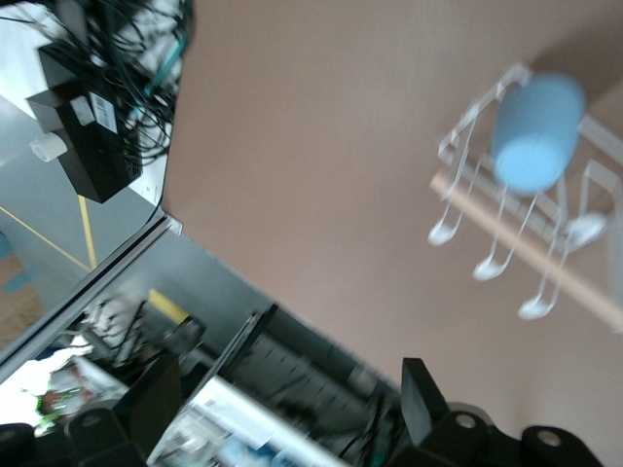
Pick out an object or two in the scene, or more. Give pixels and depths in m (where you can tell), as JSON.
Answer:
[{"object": "bare looped prongs", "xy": [487, 269], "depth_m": 0.413}, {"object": "cup", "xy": [535, 132], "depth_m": 0.305}, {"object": "wooden rod", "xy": [526, 255]}]

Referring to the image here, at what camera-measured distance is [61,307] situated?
0.745 metres

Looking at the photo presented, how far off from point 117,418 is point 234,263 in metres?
0.859

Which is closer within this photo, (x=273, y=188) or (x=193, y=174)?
(x=273, y=188)

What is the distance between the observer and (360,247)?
71.3 cm

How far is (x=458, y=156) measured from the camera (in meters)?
0.508

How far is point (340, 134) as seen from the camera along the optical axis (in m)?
0.572

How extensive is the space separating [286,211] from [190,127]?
0.240 meters

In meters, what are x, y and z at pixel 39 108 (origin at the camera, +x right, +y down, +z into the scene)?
(-0.507, -0.238, 0.688)

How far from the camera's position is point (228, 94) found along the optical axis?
61.8 centimetres

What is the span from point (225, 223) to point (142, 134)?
0.814 feet

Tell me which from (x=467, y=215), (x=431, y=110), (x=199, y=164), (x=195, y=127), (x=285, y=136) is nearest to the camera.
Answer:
(x=431, y=110)

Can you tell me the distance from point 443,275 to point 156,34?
0.623m

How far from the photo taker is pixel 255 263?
35.81 inches

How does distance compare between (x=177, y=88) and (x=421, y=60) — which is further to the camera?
(x=177, y=88)

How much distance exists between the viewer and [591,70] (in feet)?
1.270

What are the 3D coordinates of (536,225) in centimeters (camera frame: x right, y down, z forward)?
(31.3, -1.8, 52.7)

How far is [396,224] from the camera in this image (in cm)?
63.8
